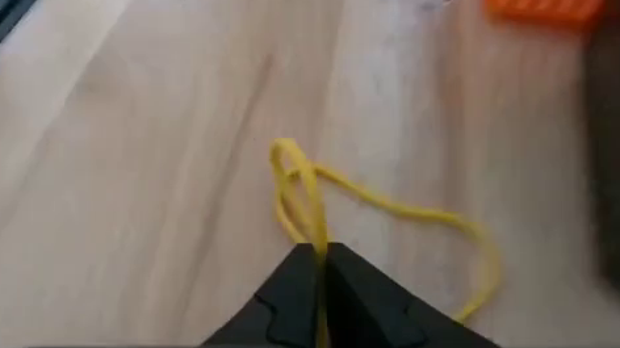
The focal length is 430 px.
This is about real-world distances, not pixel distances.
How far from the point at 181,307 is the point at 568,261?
101 millimetres

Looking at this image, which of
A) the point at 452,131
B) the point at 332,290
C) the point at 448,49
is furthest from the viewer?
the point at 448,49

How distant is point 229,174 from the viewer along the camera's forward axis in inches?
5.13

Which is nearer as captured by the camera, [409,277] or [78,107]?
[409,277]

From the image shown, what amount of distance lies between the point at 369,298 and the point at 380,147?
7.1 centimetres

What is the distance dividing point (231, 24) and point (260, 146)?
0.217ft

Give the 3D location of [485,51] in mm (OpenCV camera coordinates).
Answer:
(65, -45, 164)

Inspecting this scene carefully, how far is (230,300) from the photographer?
0.11 metres

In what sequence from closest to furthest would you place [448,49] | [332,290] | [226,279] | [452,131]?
[332,290] < [226,279] < [452,131] < [448,49]

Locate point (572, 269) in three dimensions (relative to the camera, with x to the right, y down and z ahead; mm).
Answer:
(67, 25, 114)

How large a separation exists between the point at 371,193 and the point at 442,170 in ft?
0.08

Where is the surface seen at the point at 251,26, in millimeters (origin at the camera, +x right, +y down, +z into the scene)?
(-24, -60, 172)

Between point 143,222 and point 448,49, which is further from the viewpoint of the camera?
point 448,49

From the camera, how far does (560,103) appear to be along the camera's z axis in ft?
0.49

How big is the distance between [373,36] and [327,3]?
28mm

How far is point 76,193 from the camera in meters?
0.12

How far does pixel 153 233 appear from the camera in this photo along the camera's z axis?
0.386ft

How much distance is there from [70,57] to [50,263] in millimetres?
90

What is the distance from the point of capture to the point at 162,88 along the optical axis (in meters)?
0.15

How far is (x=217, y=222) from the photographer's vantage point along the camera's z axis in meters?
0.12

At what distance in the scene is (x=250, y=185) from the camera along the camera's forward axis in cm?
12.8

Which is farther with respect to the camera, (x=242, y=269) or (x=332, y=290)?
(x=242, y=269)

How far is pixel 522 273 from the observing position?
11.3cm
